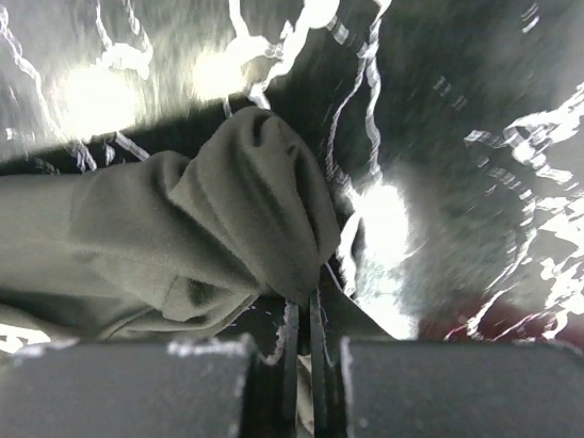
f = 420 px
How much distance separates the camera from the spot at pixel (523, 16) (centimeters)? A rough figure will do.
12
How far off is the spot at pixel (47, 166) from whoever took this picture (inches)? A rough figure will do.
7
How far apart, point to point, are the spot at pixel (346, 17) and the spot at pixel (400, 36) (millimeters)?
18
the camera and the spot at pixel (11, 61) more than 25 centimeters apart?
no
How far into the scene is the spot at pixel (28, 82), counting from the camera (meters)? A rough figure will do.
0.17
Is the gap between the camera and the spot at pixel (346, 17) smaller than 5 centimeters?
no
